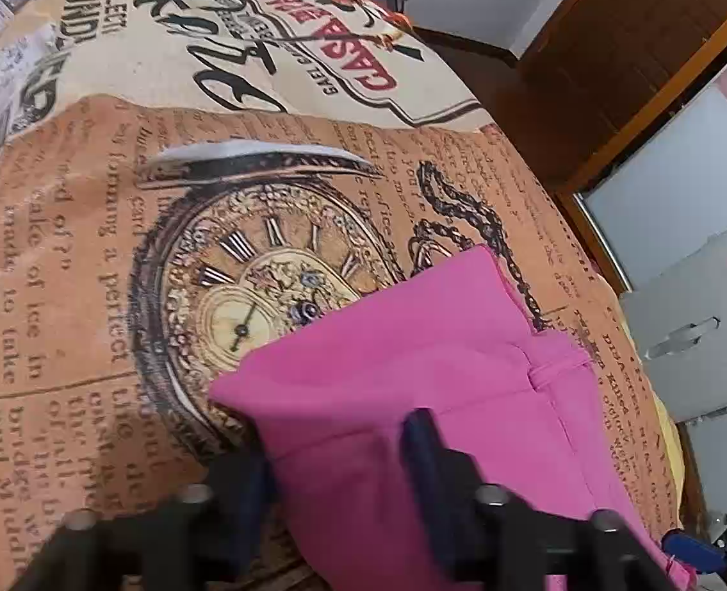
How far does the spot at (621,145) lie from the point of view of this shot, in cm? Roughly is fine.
The camera is 99 centimetres from the spot at (621,145).
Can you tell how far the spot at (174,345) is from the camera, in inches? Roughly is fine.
Maybe 5 inches.
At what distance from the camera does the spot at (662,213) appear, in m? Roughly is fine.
That's 0.97 metres.
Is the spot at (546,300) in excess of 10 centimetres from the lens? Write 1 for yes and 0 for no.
1
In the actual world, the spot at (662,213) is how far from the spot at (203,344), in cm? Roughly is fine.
Estimated: 134 centimetres.
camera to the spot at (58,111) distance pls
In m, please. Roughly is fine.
0.14 metres.
